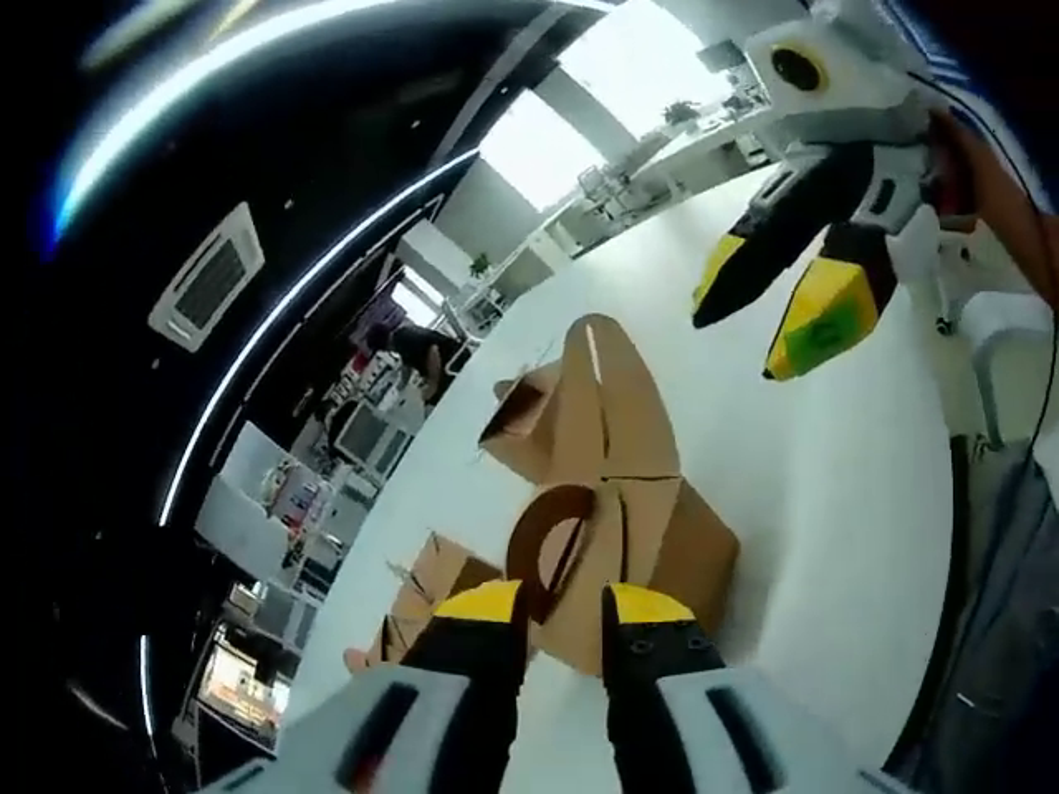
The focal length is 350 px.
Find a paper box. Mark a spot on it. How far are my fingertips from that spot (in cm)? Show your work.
Where the fingertips would meet: at (547, 559), depth ≈ 12.4 cm
Paper box: at (616, 516), depth ≈ 15.4 cm
Forward = object depth − fingertip depth = 15.4 − 12.4 = 3.0 cm
Right of the fingertips ≈ 3.1 cm
Down from the fingertips ≈ -0.8 cm
Distance = √(forward² + right² + down²) = √(3.0² + 3.1² + (-0.8)²) = 4.4 cm
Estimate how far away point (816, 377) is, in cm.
20.1
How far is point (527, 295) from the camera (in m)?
1.205
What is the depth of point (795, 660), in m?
0.112
